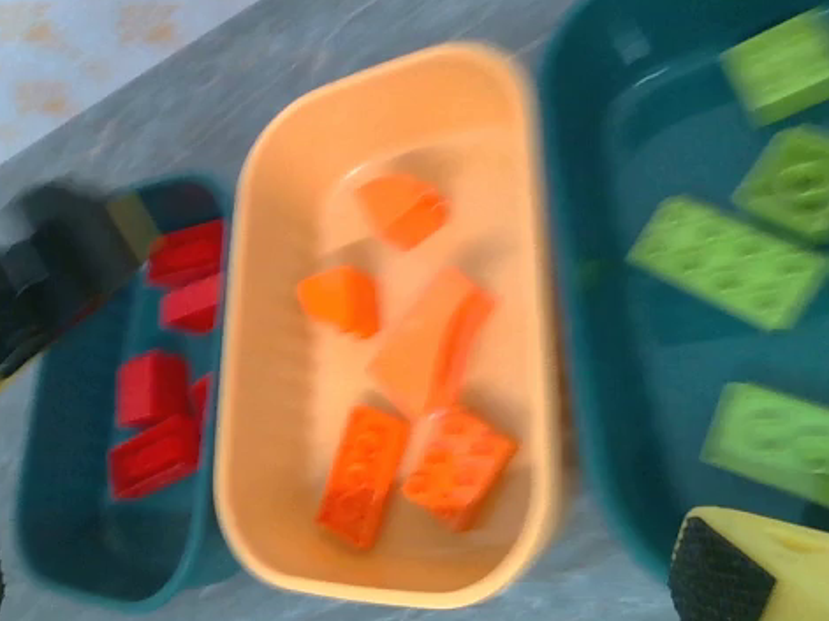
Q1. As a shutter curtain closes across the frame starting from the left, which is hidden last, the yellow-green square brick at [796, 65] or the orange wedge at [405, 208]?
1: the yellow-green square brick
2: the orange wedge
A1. 1

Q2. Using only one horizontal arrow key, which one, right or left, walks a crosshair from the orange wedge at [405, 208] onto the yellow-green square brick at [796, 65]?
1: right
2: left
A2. 1

